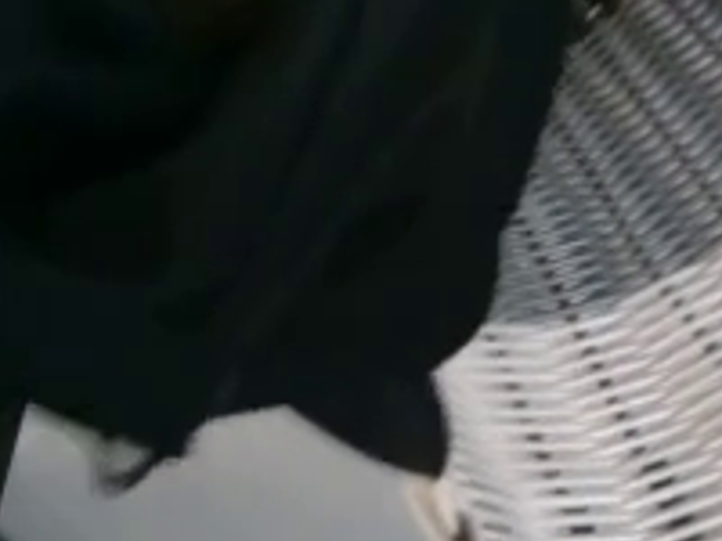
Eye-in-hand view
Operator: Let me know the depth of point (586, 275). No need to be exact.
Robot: about 457 millimeters
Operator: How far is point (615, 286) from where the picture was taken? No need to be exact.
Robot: about 452 millimeters
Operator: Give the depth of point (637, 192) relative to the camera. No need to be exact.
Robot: about 478 millimeters
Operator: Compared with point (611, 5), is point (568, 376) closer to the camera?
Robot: yes
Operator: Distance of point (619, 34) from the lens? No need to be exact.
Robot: about 528 millimeters
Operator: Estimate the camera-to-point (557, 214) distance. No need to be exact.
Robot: about 480 millimeters
